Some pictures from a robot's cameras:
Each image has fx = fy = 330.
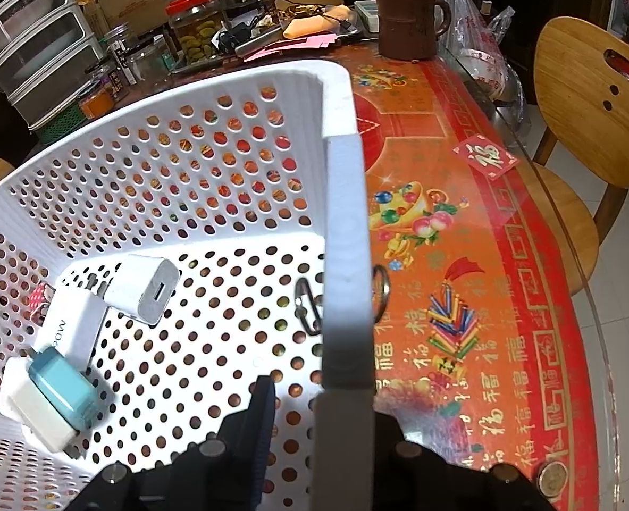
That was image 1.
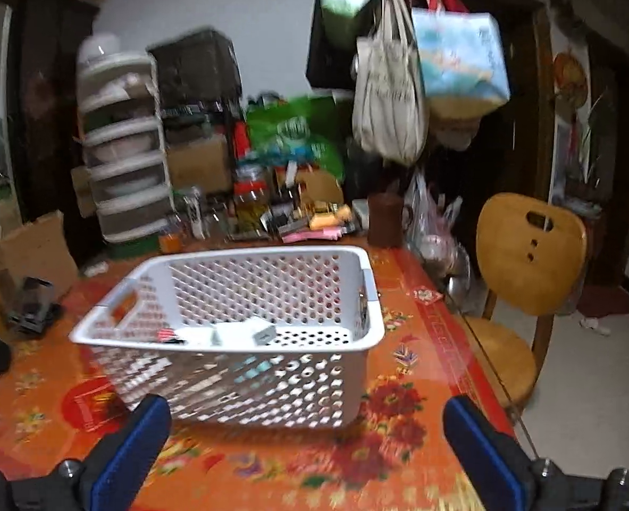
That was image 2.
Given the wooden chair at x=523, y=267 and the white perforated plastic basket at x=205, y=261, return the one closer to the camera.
The white perforated plastic basket.
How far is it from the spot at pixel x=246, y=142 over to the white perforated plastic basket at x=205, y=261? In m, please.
1.084 m.
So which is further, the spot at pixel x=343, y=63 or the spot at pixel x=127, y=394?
The spot at pixel x=343, y=63.
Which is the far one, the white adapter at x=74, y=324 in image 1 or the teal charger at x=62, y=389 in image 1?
The white adapter.
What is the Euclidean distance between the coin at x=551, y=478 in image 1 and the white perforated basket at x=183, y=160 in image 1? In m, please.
0.294 m.
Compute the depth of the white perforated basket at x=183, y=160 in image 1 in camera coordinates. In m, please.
0.184 m.
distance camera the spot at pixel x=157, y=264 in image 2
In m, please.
0.440 m.
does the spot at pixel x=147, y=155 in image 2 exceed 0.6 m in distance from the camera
Yes.
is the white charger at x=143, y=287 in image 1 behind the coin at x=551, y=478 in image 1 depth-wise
Yes.
